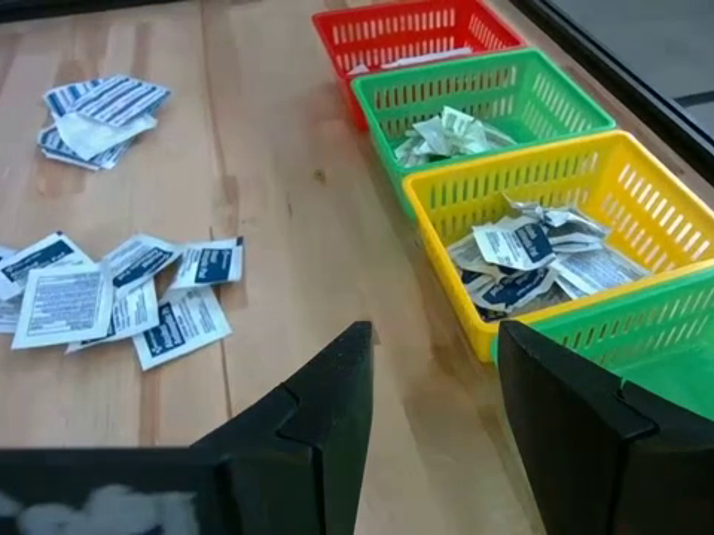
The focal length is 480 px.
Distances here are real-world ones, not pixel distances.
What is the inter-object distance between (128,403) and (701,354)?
0.312 metres

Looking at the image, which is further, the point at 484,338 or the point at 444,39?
the point at 444,39

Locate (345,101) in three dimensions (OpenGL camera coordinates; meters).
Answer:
(-0.009, 0.144, -0.421)

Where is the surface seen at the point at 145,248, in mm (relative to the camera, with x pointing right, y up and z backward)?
(-138, 12, -329)

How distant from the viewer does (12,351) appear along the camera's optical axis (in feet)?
0.953

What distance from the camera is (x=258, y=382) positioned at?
266 millimetres

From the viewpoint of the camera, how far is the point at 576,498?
73 mm

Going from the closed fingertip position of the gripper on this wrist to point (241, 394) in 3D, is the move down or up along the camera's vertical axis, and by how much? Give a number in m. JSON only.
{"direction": "down", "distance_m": 0.049}

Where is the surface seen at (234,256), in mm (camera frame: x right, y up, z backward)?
(-78, 7, -321)

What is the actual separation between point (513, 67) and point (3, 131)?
42.9cm

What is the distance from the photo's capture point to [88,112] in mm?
425

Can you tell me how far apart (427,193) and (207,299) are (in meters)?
0.147

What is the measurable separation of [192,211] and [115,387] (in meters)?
0.134

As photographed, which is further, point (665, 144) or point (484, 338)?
point (665, 144)

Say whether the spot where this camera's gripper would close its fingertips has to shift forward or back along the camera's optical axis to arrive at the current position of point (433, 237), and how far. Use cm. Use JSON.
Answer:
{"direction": "forward", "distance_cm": 14.1}

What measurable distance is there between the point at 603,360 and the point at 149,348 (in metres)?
0.248

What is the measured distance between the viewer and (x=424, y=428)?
0.791 feet

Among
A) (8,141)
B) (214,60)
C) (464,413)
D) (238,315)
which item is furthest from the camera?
(214,60)

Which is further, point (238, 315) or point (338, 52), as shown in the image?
point (338, 52)

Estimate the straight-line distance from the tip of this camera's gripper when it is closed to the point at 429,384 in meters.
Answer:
0.156

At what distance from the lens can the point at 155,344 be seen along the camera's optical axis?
0.928 ft

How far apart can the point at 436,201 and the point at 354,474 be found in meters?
0.227

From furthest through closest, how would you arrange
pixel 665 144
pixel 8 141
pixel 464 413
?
pixel 8 141, pixel 665 144, pixel 464 413

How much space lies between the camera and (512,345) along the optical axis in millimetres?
97

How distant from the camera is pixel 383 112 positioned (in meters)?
0.370

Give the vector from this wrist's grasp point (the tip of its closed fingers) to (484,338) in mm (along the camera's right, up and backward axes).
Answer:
(37, -13, -106)

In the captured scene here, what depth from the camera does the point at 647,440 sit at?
5.7 cm
